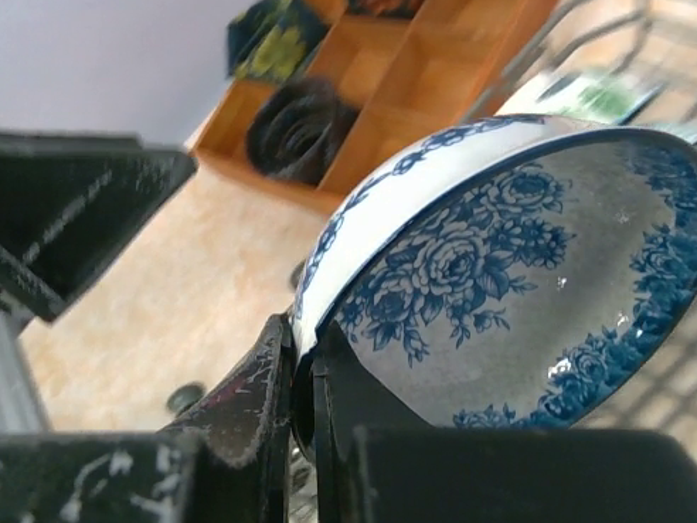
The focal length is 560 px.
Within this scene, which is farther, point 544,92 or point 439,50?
point 439,50

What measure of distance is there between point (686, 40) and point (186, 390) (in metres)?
0.43

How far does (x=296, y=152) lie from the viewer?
49.6 cm

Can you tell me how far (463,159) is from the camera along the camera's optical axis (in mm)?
115

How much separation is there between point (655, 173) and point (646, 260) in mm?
32

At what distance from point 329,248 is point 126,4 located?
568mm

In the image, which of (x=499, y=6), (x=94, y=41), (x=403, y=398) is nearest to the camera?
(x=403, y=398)

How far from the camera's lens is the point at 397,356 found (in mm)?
174

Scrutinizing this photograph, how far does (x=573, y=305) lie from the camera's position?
0.597ft

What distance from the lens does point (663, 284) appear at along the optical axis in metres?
0.17

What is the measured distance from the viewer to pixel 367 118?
0.46 m

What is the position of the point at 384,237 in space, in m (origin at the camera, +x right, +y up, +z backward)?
(0.007, 0.005, -0.112)

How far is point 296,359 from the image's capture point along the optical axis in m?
0.12

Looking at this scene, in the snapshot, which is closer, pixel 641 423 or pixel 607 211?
pixel 607 211

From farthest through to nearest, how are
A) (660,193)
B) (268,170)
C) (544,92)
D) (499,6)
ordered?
(499,6) → (268,170) → (544,92) → (660,193)

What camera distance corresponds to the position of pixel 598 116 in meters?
0.29

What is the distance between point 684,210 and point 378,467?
0.505ft

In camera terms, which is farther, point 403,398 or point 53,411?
point 53,411

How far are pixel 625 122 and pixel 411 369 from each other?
193 millimetres

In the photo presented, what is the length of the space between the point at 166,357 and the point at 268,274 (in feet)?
0.42

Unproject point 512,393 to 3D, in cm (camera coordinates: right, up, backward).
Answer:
(5.3, -4.3, -18.5)

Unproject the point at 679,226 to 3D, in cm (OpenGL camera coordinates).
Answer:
(9.3, 1.0, -16.0)

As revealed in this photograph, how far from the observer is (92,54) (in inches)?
22.68
